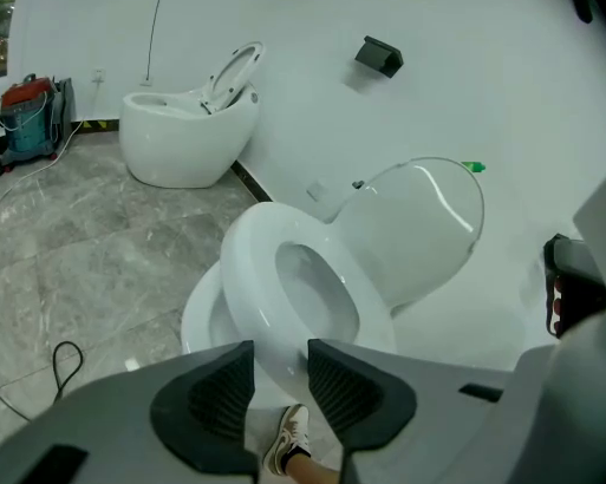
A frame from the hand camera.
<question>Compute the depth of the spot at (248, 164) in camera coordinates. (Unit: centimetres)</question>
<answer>117.7 centimetres</answer>
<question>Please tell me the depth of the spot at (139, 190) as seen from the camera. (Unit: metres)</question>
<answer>0.657 metres</answer>
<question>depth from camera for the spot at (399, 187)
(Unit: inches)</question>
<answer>18.8 inches</answer>
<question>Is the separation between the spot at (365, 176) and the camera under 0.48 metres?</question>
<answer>no</answer>
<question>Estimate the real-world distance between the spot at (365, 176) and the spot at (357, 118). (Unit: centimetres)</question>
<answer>28.3 centimetres</answer>
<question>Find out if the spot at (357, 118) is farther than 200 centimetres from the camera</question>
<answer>no</answer>
